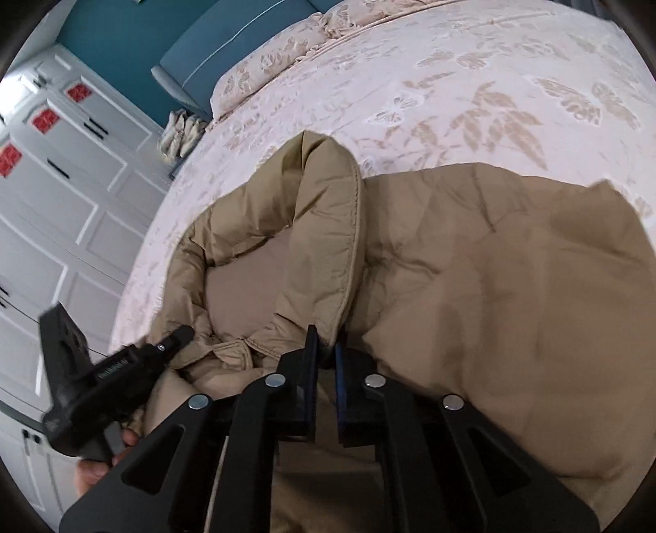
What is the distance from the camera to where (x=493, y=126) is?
14.7cm

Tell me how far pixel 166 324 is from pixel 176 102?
1902 mm

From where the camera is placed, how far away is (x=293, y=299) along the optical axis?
134 mm

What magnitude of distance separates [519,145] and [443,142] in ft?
0.211

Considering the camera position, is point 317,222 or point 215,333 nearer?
point 317,222

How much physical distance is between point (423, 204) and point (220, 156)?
592 millimetres

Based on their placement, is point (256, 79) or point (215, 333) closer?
point (215, 333)

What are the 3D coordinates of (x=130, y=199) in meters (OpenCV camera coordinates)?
(-1.228, -0.414, 1.170)

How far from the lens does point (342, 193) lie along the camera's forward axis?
13.1 centimetres

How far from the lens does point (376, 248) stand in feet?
0.426

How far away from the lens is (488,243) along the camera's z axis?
0.092m

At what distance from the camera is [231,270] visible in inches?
8.56

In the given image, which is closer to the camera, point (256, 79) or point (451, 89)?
point (451, 89)

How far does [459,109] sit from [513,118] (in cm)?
5.5

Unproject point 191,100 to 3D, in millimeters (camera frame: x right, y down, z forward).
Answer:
(-850, -1029, 1146)

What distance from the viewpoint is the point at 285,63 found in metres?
0.774

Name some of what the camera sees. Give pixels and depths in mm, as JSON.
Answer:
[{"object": "hood", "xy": [328, 213], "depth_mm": 131}]

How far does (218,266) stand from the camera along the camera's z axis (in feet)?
0.772
